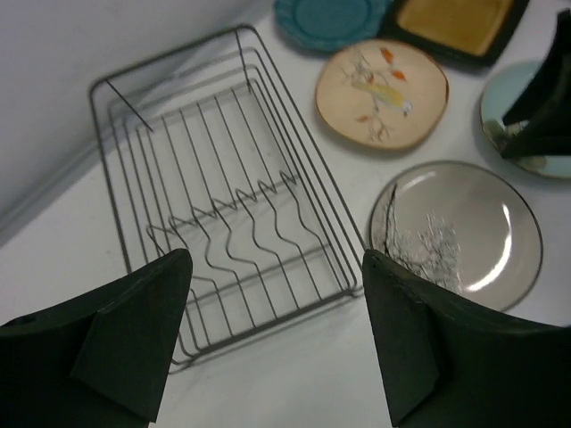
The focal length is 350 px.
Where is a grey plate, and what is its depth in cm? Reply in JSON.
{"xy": [449, 220], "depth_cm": 47.2}
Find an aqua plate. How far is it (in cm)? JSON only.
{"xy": [326, 26], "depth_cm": 59.7}
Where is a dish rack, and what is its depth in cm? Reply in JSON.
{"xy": [217, 171], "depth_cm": 53.4}
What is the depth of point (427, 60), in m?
0.53
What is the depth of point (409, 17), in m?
0.57
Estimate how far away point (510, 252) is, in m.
0.45
